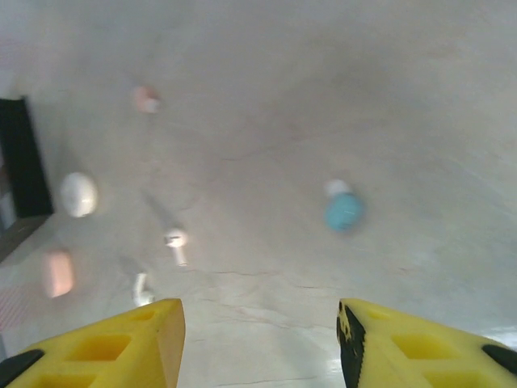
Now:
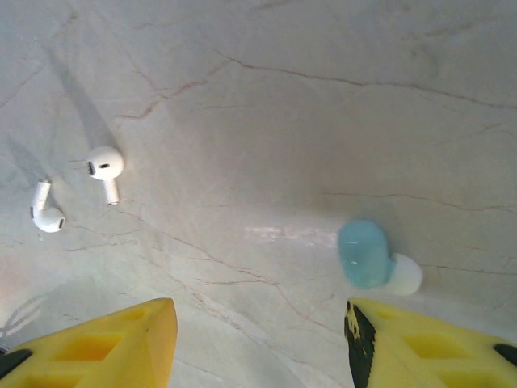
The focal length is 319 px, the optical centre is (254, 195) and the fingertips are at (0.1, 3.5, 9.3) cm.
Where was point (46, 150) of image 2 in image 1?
[141, 252]
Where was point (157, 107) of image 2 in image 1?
[200, 196]
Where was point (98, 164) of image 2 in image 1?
[170, 236]
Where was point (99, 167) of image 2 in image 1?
[171, 238]
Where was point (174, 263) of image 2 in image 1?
[222, 293]
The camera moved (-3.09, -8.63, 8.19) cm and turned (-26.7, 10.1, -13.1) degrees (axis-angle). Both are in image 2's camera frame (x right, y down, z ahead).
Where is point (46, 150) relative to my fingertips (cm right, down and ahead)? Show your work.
Match in image 1: (141, 252)
Lens distortion: small
With the camera's turn undone = (141, 252) rotated by (26.7, -10.1, 13.1) degrees = (72, 60)
Disparity in y = 60 - 150 = -90 px
Pixels from centre = 60 - 195 = -135 px
Depth = (focal length * move down - pixels from centre * move ahead) / disparity = (319 * (-8.63) - (-135) * 8.19) / (-90) = (-2752.97 - (-1105.65)) / (-90) = -1647.32 / (-90) = 18.3 cm
Right of the camera = (x - centre x) * depth / focal length = (46 - 254) * 18.3 / 319 = -11.9 cm
Down from the camera = (y - centre y) * depth / focal length = (150 - 195) * 18.3 / 319 = -2.6 cm
From the fingertips = (right, down, depth) - fingertips = (-11.9, -2.6, 18.3) - (0.1, 3.5, 9.3) = (-12.0, -6.1, 9.0) cm
Between the fingers? no
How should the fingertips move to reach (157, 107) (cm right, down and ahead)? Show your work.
Match in image 1: (200, 196)
Lens distortion: small
With the camera's turn undone = (200, 196) rotated by (26.7, -10.1, 13.1) degrees = (149, 10)
Disparity in y = 10 - 107 = -97 px
Pixels from centre = 10 - 195 = -185 px
Depth = (focal length * move down - pixels from centre * move ahead) / disparity = (319 * (-8.63) - (-185) * 8.19) / (-97) = (-2752.97 - (-1515.15)) / (-97) = -1237.82 / (-97) = 12.8 cm
Right of the camera = (x - centre x) * depth / focal length = (157 - 254) * 12.8 / 319 = -3.9 cm
Down from the camera = (y - centre y) * depth / focal length = (107 - 195) * 12.8 / 319 = -3.5 cm
From the fingertips = (right, down, depth) - fingertips = (-3.9, -3.5, 12.8) - (0.1, 3.5, 9.3) = (-4.0, -7.0, 3.5) cm
Between the fingers? no
